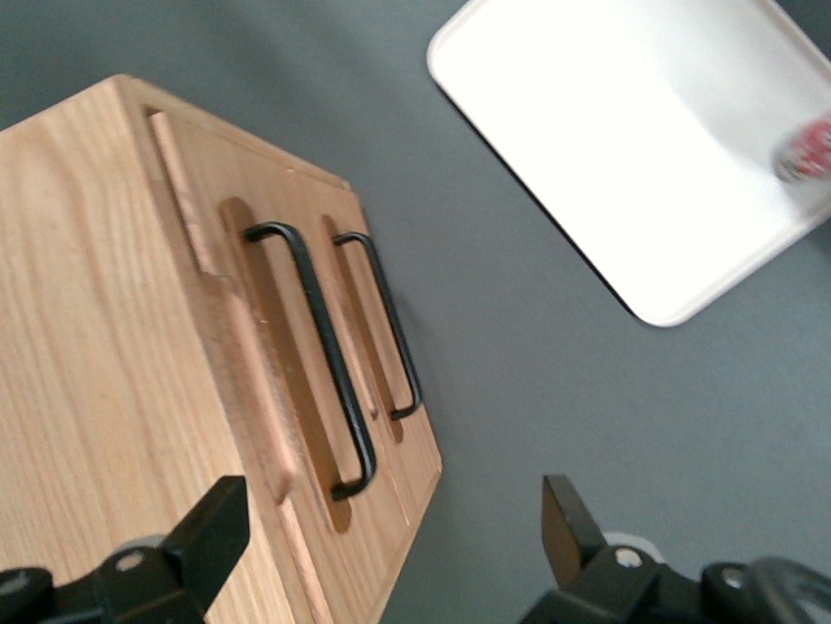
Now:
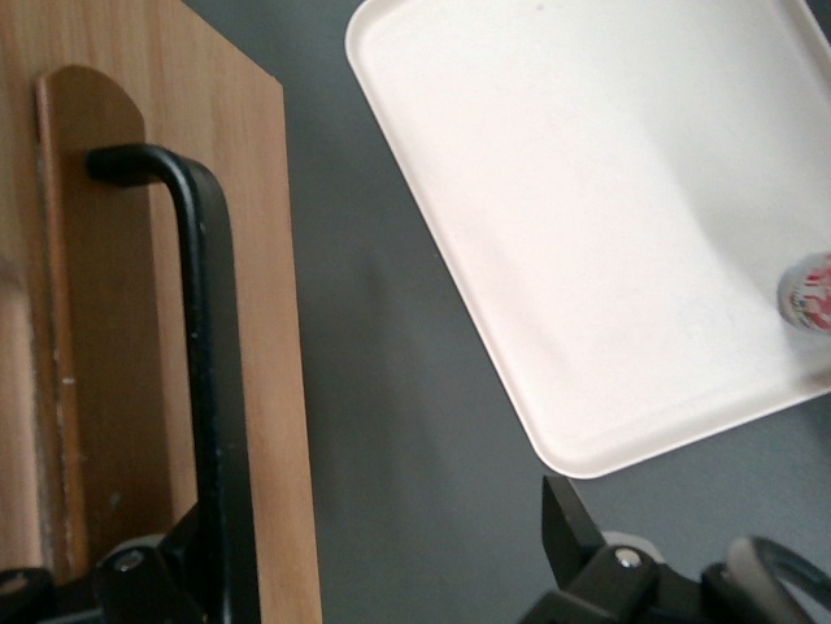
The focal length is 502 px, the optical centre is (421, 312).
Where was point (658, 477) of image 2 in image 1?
[722, 310]
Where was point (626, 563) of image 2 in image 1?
on the gripper
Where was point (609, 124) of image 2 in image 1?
[629, 78]
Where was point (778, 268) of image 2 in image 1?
[767, 146]
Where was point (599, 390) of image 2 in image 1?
[666, 262]
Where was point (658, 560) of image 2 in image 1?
on the gripper
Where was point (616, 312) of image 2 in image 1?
[665, 205]
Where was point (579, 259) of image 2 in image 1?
[631, 176]
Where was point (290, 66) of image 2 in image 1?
[383, 92]
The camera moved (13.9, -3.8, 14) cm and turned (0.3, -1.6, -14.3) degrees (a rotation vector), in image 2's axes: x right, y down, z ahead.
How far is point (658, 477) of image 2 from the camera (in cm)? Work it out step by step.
In image 1: (722, 310)
Lens distortion: small
Without the rotation = (722, 310) rotated by (-0.3, 1.6, 14.3) degrees = (732, 390)
Disparity in y = 390 - 477 = -87 px
Pixels from centre = 390 - 312 = 78 px
Depth = (focal length * move down - pixels from centre * move ahead) / disparity = (502 * (-3.8) - 78 * 14) / (-87) = (-1907.6 - 1092) / (-87) = -2999.6 / (-87) = 34.5 cm
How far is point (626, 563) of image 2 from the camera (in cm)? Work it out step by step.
In image 1: it moves with the camera, so can't triangulate
Depth: about 9.3 cm
